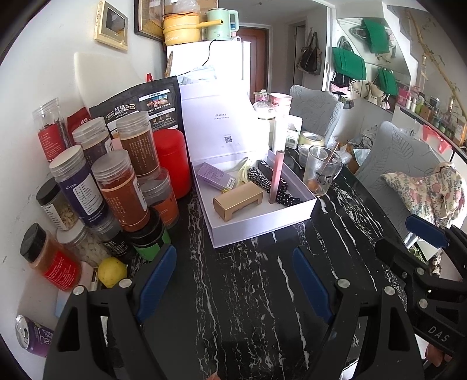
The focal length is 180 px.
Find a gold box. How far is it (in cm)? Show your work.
Pixel: (229, 202)
Edges: (216, 211), (260, 188)
Size in pixels = √((260 - 216)² + (211 - 188)²) = 50 px
Physical size ≈ 10.7 cm
Distance = focal length × physical size / size in pixels = 180 × 10.7 / 50 = 38.5 cm
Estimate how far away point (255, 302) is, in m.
0.25
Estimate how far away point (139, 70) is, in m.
0.58
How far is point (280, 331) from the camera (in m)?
0.21
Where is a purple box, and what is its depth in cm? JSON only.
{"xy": [219, 180], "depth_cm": 43.1}
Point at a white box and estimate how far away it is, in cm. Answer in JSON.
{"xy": [222, 131], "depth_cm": 47.5}
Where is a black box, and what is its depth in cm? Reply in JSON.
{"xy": [263, 167], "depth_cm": 47.8}
